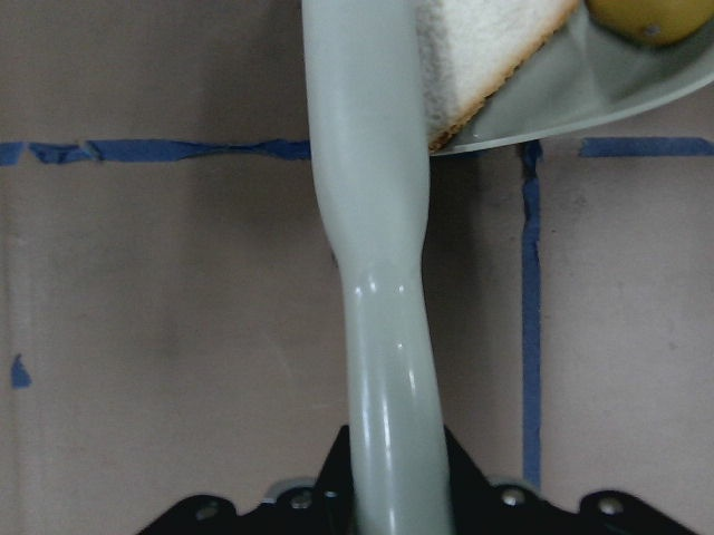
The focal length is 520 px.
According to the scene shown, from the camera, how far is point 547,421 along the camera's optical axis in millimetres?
271

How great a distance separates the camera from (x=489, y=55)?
0.206 meters

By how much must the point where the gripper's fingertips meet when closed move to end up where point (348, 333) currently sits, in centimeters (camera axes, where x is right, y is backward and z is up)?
(-1.5, 2.4, 4.1)

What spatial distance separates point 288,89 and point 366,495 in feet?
0.617

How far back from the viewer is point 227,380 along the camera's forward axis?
9.54 inches

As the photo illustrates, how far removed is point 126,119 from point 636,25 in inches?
9.18

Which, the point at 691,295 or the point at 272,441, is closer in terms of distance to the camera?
the point at 272,441

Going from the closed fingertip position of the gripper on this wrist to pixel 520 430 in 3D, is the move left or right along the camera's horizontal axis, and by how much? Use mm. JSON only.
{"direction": "right", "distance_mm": 71}

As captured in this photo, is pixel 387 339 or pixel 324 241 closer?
pixel 387 339

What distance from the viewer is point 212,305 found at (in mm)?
240

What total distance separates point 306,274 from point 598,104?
0.542ft

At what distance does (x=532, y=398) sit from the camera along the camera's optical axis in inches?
10.60

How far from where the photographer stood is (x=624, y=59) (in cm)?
24.7

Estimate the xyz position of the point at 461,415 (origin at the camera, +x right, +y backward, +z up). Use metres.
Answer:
(0.051, -0.263, -0.074)

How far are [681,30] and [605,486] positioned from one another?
0.752ft

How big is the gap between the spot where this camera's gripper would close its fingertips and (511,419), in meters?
0.127

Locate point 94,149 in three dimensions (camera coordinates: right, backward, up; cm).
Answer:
(-11.8, -22.9, 5.3)

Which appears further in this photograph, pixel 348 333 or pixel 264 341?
pixel 264 341

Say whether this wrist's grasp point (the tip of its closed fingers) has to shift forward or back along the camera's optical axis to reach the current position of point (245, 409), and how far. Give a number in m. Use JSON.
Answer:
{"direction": "forward", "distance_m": 0.084}

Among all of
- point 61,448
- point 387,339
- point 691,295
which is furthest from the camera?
point 691,295

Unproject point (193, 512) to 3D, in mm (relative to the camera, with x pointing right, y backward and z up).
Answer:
(-33, -104, -49)

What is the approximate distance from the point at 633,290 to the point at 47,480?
0.301 metres

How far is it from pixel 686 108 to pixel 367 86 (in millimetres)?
220

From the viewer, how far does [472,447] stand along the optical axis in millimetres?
264

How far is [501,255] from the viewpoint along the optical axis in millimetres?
263

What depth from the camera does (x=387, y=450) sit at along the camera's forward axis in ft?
0.403

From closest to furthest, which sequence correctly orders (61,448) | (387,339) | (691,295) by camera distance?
(387,339), (61,448), (691,295)
